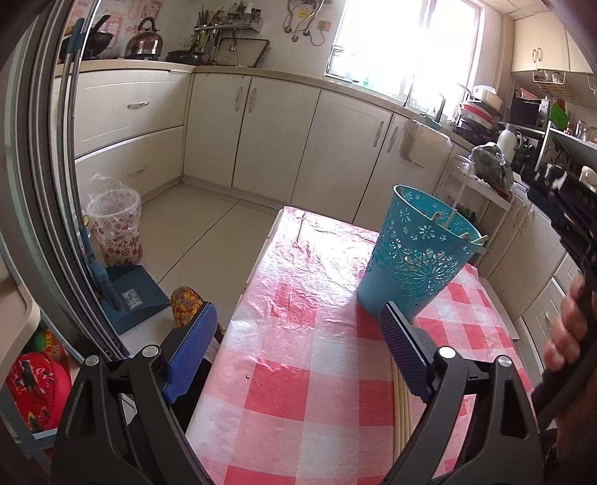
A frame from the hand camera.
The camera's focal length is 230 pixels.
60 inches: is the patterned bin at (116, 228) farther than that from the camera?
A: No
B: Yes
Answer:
A
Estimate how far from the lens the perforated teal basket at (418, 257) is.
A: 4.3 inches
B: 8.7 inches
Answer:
B
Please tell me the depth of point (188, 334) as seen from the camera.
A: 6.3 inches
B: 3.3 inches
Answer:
B
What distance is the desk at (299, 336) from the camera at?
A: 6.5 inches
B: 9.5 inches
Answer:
B
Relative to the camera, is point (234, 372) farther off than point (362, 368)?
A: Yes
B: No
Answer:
B
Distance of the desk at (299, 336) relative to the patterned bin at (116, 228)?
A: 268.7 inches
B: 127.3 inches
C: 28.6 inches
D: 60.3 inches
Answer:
C
